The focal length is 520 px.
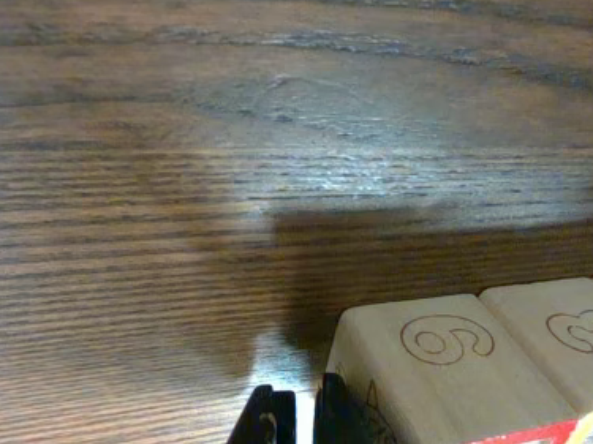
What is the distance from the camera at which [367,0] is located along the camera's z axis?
2.54 inches

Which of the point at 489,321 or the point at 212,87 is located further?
the point at 489,321

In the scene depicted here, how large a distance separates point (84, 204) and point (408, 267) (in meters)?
0.056

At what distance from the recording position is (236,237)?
0.079 metres

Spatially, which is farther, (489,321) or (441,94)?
(489,321)

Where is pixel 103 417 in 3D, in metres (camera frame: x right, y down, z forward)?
(-0.035, 0.036, 0.092)

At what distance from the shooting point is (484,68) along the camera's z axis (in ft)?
0.247

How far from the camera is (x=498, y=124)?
0.082m

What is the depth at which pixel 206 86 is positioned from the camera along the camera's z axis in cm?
6.4

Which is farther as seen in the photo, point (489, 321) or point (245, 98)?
point (489, 321)

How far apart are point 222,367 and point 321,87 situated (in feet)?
0.176

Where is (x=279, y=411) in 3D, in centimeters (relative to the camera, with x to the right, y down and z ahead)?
(-0.3, 3.0, 8.2)

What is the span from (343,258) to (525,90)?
0.039 meters

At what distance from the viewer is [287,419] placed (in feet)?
0.253

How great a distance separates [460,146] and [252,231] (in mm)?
36

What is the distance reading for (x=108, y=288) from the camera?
0.076m

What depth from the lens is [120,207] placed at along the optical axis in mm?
70

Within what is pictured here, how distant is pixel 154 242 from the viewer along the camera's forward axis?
74 millimetres

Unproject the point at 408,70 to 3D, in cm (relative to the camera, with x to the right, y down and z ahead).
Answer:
(1.6, -2.1, 7.2)

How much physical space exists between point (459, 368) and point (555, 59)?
51 millimetres

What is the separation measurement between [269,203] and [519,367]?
52mm
